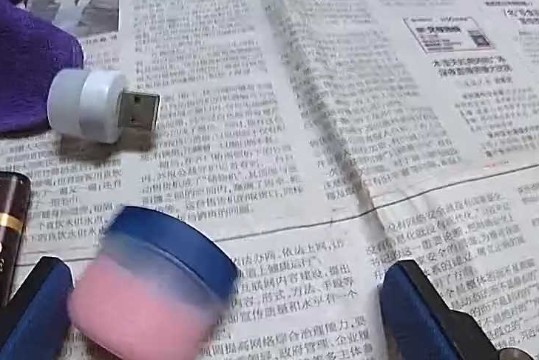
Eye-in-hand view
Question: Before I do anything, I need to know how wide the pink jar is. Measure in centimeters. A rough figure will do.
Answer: 3

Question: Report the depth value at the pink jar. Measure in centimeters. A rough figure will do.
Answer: 9

